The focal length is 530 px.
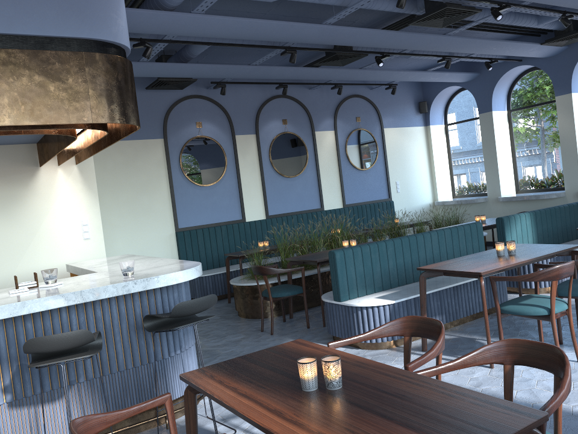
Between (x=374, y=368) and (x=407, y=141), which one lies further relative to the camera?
(x=407, y=141)

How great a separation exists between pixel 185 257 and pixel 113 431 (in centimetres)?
522

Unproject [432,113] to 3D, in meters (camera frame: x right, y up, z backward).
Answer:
(3.19, 2.29, -11.82)

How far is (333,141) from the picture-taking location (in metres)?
10.5

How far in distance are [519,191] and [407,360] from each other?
346 inches

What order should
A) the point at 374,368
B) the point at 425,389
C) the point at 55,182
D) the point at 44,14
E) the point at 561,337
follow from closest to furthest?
the point at 425,389
the point at 374,368
the point at 44,14
the point at 561,337
the point at 55,182

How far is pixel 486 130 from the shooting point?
1062 centimetres

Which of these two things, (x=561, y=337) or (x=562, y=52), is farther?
(x=562, y=52)

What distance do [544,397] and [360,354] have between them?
5.67ft

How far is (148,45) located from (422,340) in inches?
169

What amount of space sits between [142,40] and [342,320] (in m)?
3.79

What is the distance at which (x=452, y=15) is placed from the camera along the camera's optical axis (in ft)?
20.4

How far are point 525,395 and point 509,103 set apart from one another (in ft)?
27.3

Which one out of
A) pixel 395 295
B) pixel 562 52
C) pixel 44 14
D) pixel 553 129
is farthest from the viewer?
pixel 553 129

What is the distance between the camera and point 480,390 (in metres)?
3.80

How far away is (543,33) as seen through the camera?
926 centimetres

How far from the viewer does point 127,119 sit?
394cm

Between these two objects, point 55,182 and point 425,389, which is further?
point 55,182

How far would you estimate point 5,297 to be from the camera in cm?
347

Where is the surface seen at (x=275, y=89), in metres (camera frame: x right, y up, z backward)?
(-0.25, 2.35, -9.82)

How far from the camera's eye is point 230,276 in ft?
28.2

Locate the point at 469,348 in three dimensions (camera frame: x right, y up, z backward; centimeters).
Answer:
(159, -116, -473)

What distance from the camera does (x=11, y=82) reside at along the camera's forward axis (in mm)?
3470
